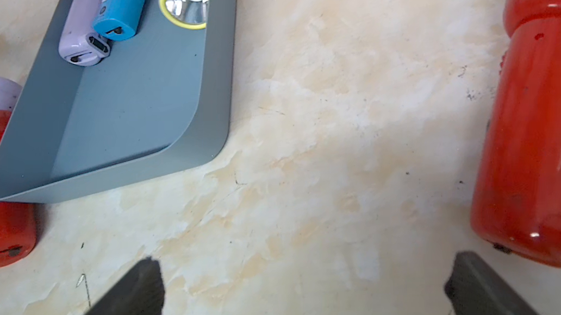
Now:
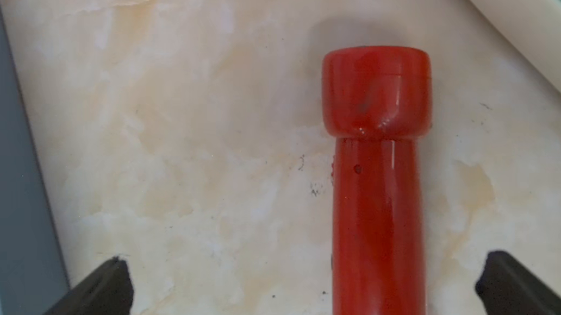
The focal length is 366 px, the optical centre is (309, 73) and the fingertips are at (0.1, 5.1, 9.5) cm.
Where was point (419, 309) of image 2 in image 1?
out of view
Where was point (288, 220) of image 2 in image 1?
[438, 115]
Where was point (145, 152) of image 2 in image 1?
[320, 43]
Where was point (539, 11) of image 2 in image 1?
out of view
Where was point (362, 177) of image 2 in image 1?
[544, 43]
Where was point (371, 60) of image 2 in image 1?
out of view
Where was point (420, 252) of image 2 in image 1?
out of view
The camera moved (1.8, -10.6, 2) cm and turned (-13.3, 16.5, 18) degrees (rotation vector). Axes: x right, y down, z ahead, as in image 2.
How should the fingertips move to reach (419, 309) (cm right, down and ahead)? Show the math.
In image 1: out of view, so can't triangulate
Depth ~ 13.5 cm
Right of the camera ~ 4.1 cm
Down from the camera ~ 8.2 cm
From the fingertips = (right, down, depth) - fingertips = (4.1, 8.2, 13.5) - (0.1, 5.1, 9.5) = (4.0, 3.1, 4.0) cm
Between the fingers? no
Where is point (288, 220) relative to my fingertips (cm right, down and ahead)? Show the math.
In image 1: (438, 115)
Lens distortion: small
With the camera's turn undone = (438, 115) rotated by (13.3, -16.5, -18) degrees = (323, 6)
Disparity in y = 6 - 220 = -214 px
Pixels from centre = 6 - 73 = -67 px
Depth = (focal length * move down - pixels from centre * move ahead) / disparity = (366 * (-10.6) - (-67) * 2) / (-214) = (-3879.6 - (-134)) / (-214) = -3745.6 / (-214) = 17.5 cm
Right of the camera ~ -1.0 cm
Down from the camera ~ 6.6 cm
From the fingertips = (right, down, depth) - fingertips = (-1.0, 6.6, 17.5) - (0.1, 5.1, 9.5) = (-1.1, 1.5, 8.0) cm
Between the fingers? no
